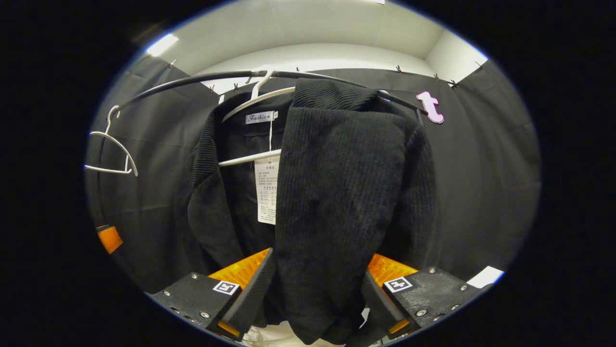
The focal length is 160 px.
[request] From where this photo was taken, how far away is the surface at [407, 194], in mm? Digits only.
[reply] 100
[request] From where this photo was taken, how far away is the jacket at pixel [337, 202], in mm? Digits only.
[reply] 109
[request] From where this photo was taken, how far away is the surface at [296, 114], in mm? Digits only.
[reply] 117
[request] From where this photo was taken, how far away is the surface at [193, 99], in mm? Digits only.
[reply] 808
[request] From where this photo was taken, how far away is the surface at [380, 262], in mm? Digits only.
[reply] 99
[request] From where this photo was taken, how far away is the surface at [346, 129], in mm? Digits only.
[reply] 112
